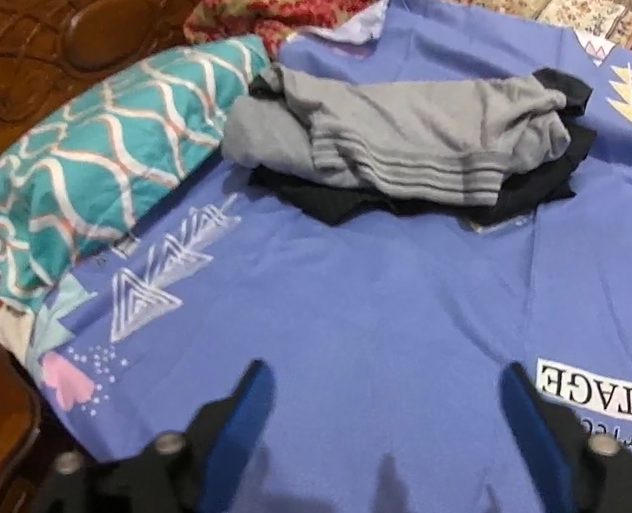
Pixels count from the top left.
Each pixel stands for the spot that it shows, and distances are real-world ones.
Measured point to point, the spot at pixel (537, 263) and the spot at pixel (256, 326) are 11.4in apart.
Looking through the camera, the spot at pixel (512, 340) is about 11.5in away.
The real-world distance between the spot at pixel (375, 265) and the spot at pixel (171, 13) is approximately 30.5in.
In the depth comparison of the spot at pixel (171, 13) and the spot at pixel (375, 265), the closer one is the spot at pixel (375, 265).
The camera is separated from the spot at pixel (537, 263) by 13.6in.
